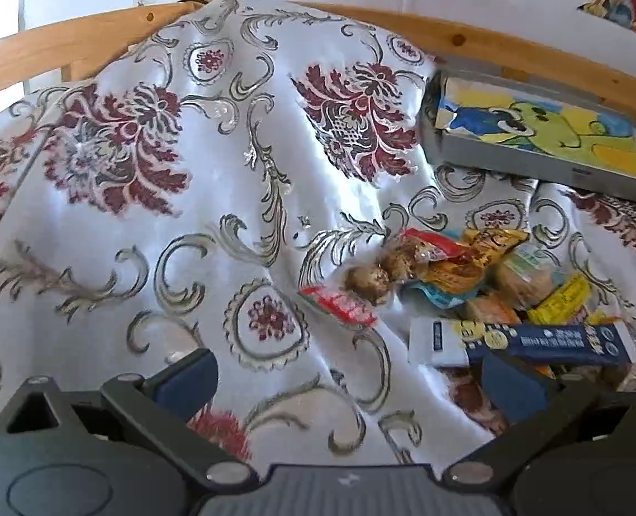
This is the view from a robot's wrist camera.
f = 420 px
**Question:** Pixel 570,88 is it farther from camera than the blue packet at 532,342?
**Answer:** yes

**Question:** In this picture, how far from the camera is the flowered cloth at 152,228 in inches? Leave out the unit.
**Answer:** 11.4

**Question:** camera to pixel 368,192 distance pls
I need it in inches. Leave out the unit.
**Answer:** 16.3

**Question:** Is it pixel 255,274 or pixel 250,412 that's closer to the camera?
**Answer:** pixel 250,412

**Question:** What depth does the camera see pixel 174,128 at in inches? Leave out the unit.
**Answer:** 14.5

**Question:** How far off is pixel 631,83 from whoever took this picture in inches? Leave out the unit.
**Answer:** 19.8

**Question:** how about pixel 471,329, is it farther than 6 in from the camera
**Answer:** yes

